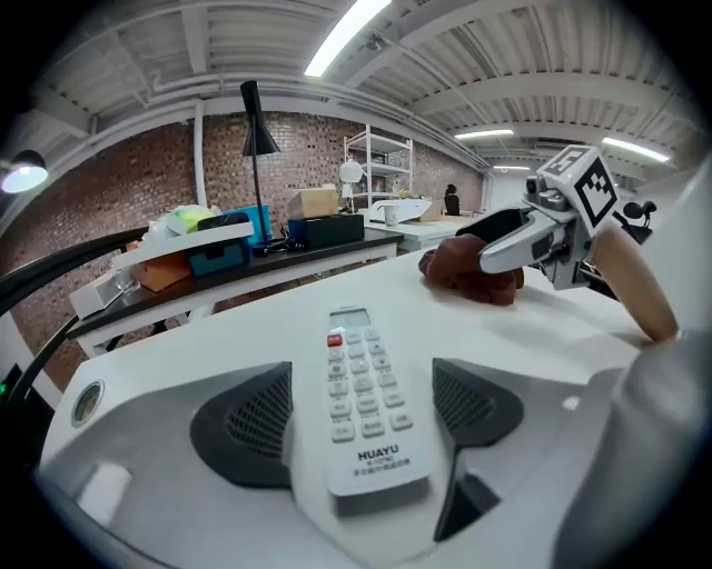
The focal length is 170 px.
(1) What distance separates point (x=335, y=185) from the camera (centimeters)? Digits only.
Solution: 244.0
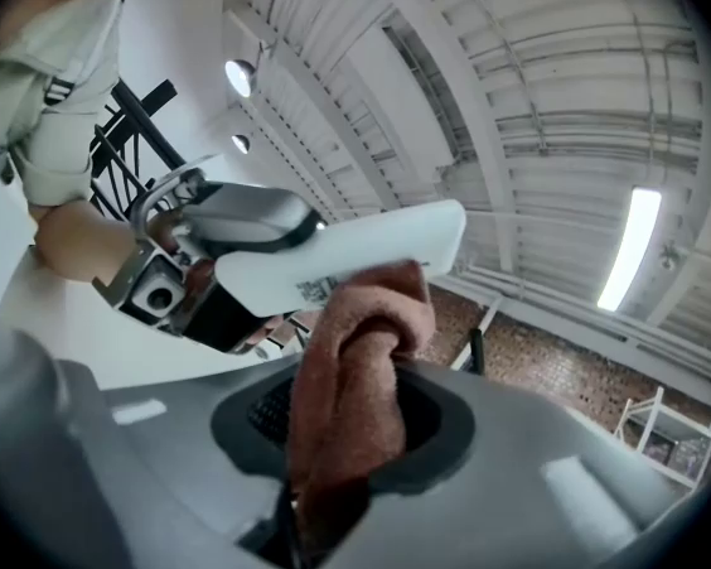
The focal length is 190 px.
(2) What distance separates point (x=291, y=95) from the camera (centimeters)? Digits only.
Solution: 231.8
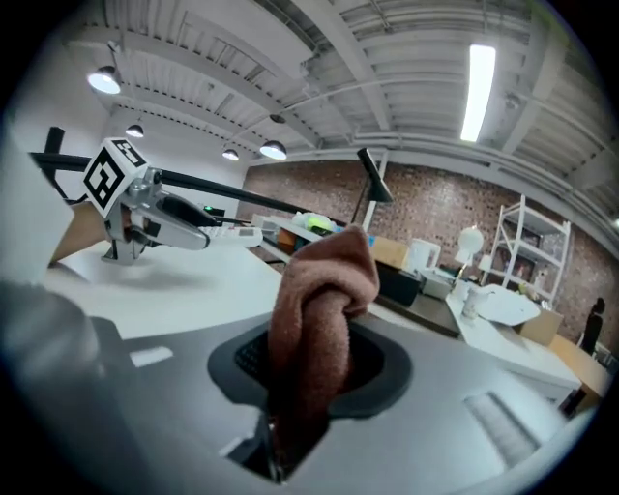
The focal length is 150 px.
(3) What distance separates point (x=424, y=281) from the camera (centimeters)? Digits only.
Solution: 51.9
